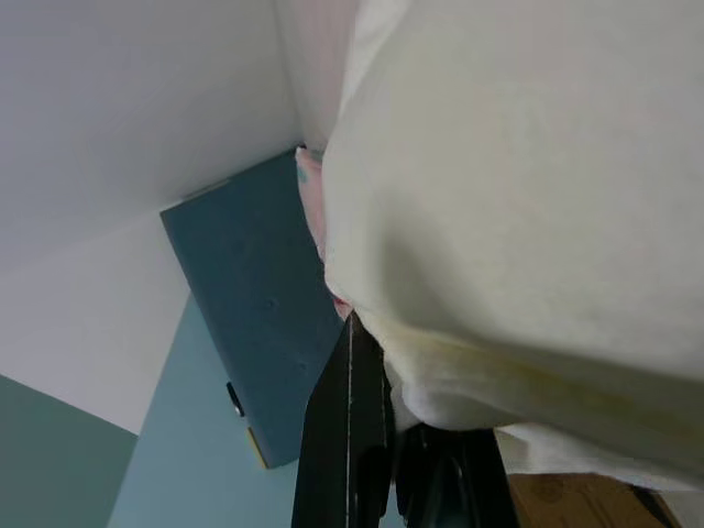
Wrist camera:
Q1. Quick one: depth of point (387,395)? A rough figure will do.
A1. Seen from the camera, point (387,395) lies at a depth of 3 inches.

Q2. What's the camera depth reading for point (414,436)? A rough figure will do.
A2. Judging by eye, point (414,436) is 3 inches from the camera.

Q3. distance from camera to point (432,249)? A rough figure will do.
A3. The picture puts point (432,249) at a depth of 3 inches.

Q4. Camera-to-point (330,385) range? A rough figure will do.
A4. Point (330,385) sits 3 inches from the camera.

Q5. depth from camera for point (361,409)
A rough figure will do.
A5. The range from the camera to point (361,409) is 3 inches.

